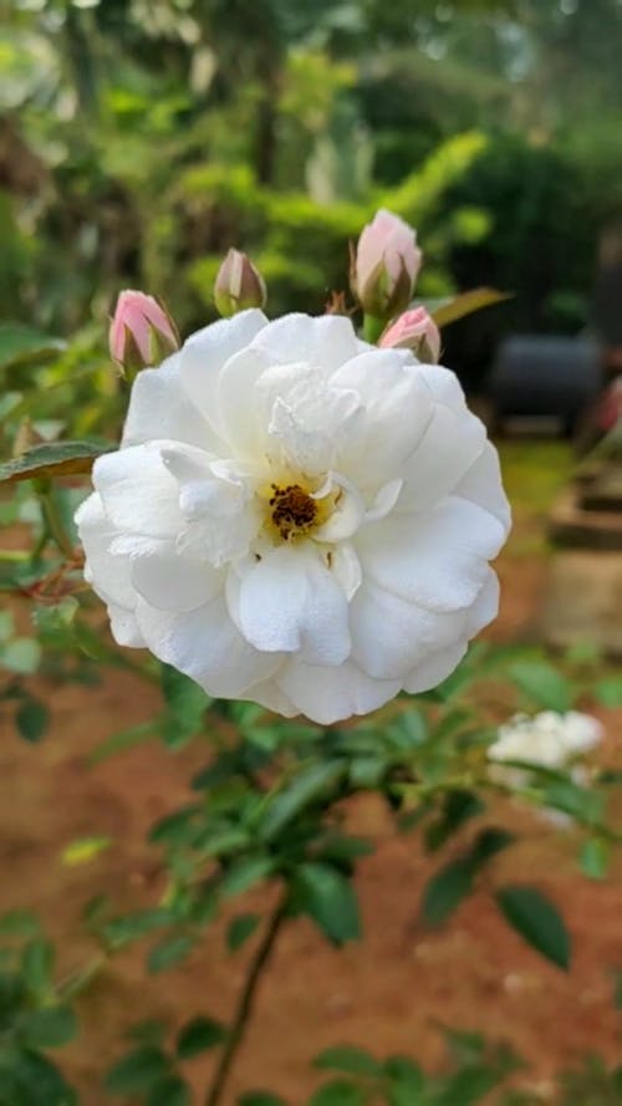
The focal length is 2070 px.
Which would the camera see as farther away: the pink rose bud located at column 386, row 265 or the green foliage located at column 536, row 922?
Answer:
The green foliage.
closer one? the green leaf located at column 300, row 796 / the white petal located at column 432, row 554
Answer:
The white petal.
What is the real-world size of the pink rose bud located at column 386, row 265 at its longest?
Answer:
22 millimetres.
